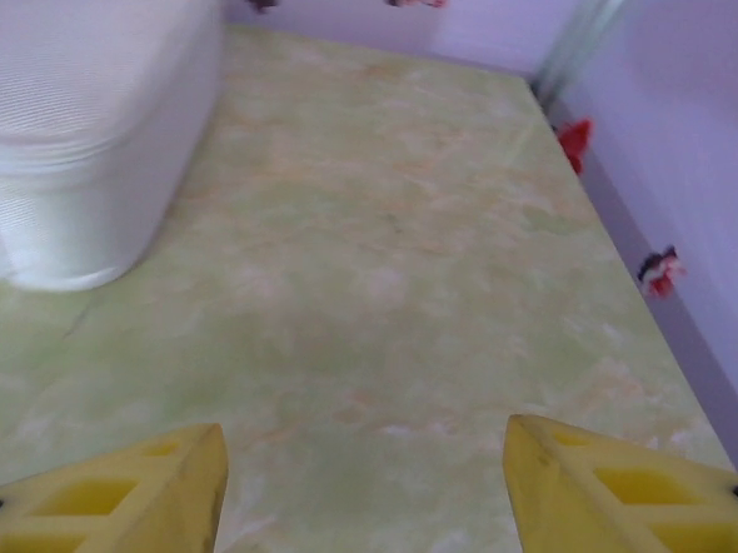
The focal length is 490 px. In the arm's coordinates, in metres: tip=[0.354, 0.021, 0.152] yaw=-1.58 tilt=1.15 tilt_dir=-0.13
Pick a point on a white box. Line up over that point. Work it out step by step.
White box: pixel (86, 55)
Where the gripper would land: below the image
Offset right in the image ≈ -0.114 m
Offset up in the image ≈ 0.174 m
Image right, in the arm's axes = (cos(yaw), sin(yaw)) = (cos(-1.58), sin(-1.58)) = (-0.009, -1.000)
Image up, in the arm's axes = (-sin(yaw), cos(yaw)) = (1.000, -0.009)
Move = offset right · image right + offset up · image up = -0.114 · (-0.009, -1.000) + 0.174 · (1.000, -0.009) = (0.175, 0.112) m
Target = tip + move = (0.354, 0.021) + (0.175, 0.112) = (0.529, 0.133) m
Length of the move = √(0.175² + 0.112²) = 0.208 m
Lined up to begin with (within 0.02 m)? 0.208 ≥ 0.02, so no
